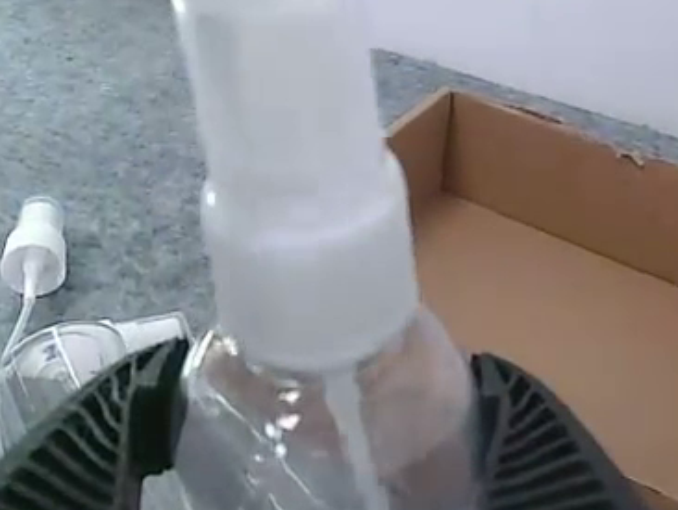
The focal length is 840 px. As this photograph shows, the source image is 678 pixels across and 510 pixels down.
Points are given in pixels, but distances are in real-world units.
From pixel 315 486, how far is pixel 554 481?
0.093 feet

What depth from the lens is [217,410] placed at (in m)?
0.109

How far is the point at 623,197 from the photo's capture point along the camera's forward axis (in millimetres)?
359

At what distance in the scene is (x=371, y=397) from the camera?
105mm

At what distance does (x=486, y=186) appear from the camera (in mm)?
395

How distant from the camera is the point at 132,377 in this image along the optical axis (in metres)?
0.114

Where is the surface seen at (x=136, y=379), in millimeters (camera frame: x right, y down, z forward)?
(-27, 17, 113)

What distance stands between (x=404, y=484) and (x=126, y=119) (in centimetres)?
35.1

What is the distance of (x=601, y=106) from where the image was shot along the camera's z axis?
49.7cm

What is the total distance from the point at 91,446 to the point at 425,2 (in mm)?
455

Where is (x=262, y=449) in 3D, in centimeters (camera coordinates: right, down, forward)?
(-1.0, 2.4, 10.7)

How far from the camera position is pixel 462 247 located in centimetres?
37.8

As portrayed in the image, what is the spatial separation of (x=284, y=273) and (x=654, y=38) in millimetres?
416

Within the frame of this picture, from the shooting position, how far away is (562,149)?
364 mm

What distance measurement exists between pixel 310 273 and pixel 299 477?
2.8 centimetres

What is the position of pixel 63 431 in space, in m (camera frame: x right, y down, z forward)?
(-0.034, 0.021, 0.102)

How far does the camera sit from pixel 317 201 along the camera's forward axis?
3.63 inches
